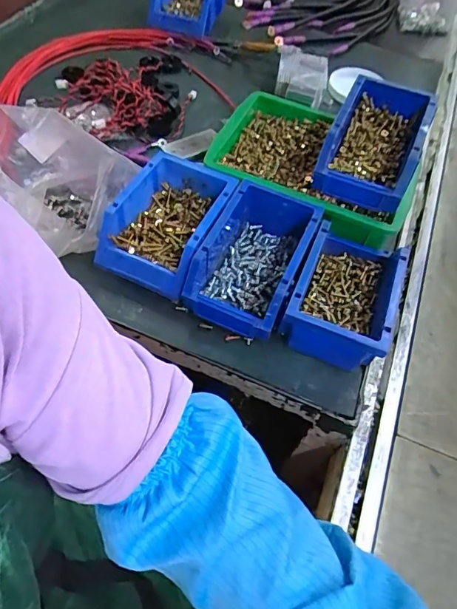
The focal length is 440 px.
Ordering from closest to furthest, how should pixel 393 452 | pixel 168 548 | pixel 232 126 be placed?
pixel 168 548
pixel 393 452
pixel 232 126

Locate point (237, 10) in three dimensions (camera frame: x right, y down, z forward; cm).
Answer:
(1.9, -61.6, 91.9)

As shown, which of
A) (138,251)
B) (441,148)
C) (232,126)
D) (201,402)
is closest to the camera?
(201,402)

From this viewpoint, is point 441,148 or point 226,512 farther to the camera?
point 441,148

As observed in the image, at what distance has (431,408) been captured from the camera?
47.3 centimetres

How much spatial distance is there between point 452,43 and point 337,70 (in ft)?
1.564

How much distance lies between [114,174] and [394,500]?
1.514ft

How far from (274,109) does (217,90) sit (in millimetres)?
155

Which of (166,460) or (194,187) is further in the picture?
(194,187)

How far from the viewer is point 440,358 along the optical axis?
0.507m

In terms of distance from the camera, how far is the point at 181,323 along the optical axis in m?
0.485

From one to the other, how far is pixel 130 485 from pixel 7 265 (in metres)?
0.138

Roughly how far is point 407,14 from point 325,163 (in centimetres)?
82.2

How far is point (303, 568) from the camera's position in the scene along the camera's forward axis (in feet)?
0.877

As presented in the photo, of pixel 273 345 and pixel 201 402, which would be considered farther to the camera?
pixel 273 345

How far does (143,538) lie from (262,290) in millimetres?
306

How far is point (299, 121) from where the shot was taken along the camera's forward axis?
620 mm

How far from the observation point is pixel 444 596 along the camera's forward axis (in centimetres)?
37.9

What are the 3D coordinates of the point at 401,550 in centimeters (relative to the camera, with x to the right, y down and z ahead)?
(15.6, 22.3, 39.6)

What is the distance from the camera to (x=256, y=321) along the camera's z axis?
1.468 feet

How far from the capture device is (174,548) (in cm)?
25.7

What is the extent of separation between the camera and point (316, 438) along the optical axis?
484mm

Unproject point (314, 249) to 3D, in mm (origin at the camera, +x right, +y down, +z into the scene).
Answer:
(92, -59, 469)
